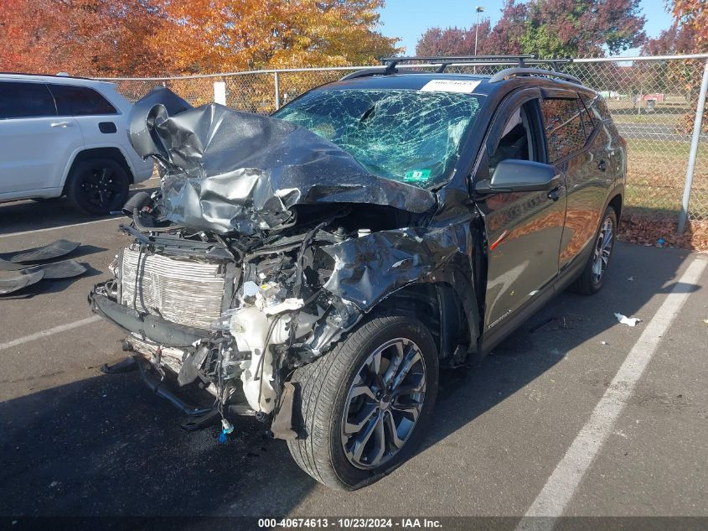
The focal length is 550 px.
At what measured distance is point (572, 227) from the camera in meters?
4.28

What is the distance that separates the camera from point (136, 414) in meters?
3.33

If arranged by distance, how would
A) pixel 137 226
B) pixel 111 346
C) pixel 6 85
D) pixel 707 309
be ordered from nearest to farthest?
pixel 137 226
pixel 111 346
pixel 707 309
pixel 6 85

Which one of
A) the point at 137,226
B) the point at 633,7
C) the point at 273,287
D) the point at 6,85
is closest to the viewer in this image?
the point at 273,287

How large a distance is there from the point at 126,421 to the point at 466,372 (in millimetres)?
2213

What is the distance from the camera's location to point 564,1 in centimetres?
4541

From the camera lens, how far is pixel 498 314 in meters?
3.41

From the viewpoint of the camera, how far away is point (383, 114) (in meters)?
3.68

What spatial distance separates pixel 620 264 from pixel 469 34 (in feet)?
206

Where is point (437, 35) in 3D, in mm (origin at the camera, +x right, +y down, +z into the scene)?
(10121, -27731, 66938)

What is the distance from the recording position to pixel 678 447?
311 cm

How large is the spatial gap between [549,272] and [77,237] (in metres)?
5.91

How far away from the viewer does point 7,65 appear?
1797cm

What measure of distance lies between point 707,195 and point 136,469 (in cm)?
882

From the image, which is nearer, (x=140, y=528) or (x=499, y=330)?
(x=140, y=528)

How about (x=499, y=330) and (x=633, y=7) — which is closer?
(x=499, y=330)

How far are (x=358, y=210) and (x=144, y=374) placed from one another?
149 centimetres

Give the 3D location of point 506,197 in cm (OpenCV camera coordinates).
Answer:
(91, -41, 332)

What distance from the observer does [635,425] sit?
10.9ft

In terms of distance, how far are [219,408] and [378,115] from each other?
85.6 inches

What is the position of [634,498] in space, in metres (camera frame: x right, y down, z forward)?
(1.37, 1.14, 2.71)

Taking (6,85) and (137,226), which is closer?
(137,226)

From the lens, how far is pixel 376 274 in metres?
2.48
